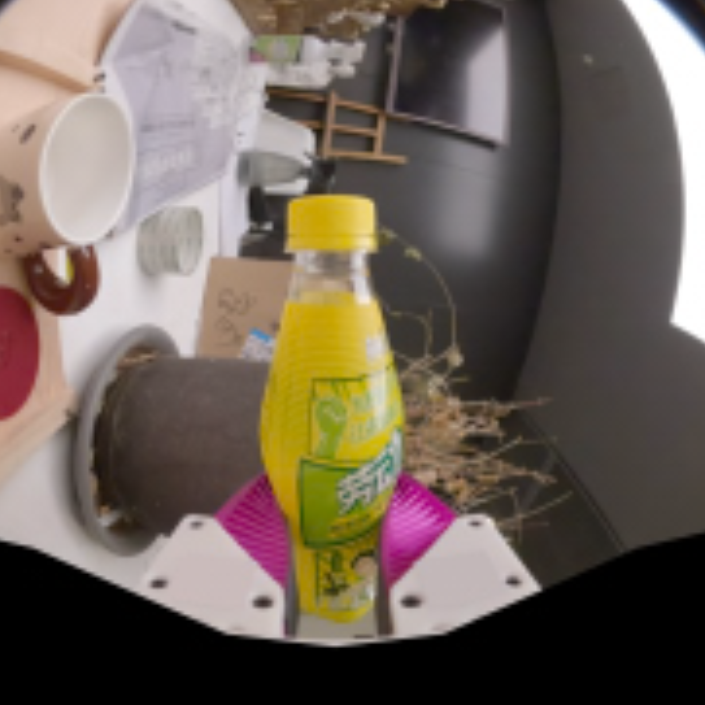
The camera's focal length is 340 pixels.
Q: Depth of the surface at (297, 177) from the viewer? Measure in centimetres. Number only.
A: 66.3
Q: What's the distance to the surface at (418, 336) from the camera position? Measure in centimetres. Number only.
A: 259.0
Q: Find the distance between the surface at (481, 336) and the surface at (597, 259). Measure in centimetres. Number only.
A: 115.5
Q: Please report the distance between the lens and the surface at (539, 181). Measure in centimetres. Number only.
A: 215.1
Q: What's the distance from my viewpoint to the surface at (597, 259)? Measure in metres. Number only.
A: 1.800
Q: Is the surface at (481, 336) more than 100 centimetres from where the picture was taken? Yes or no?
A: yes
